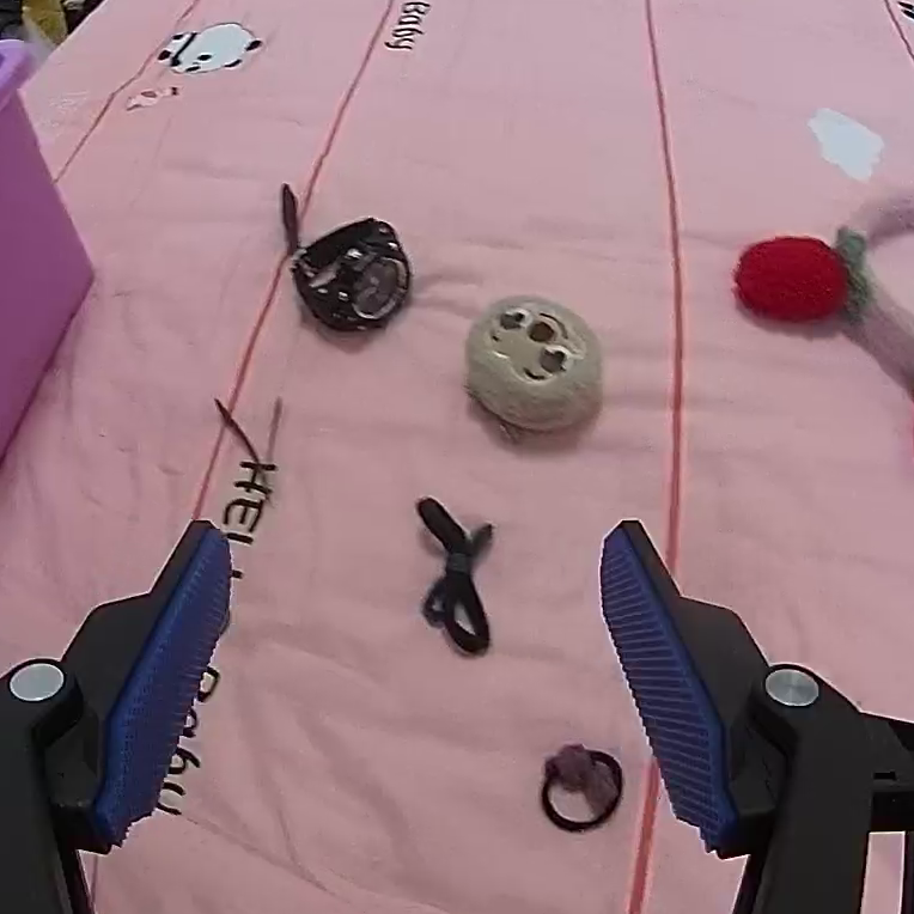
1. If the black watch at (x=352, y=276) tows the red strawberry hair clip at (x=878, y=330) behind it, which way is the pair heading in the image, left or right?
Left
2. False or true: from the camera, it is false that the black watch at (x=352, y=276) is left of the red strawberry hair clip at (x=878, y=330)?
False
